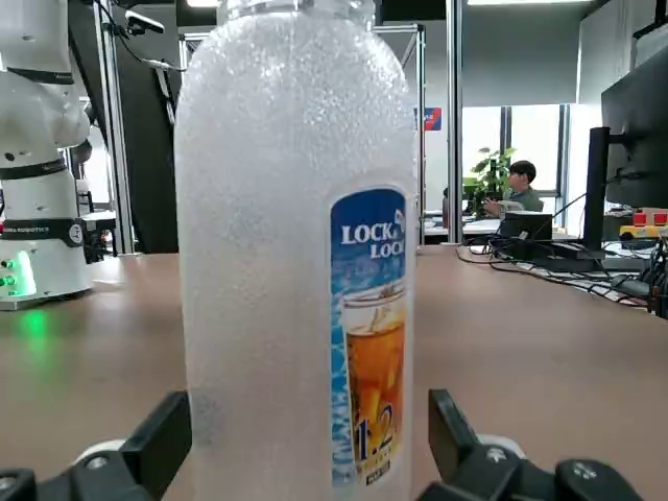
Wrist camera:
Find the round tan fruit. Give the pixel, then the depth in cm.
No round tan fruit in view, so I can't say.
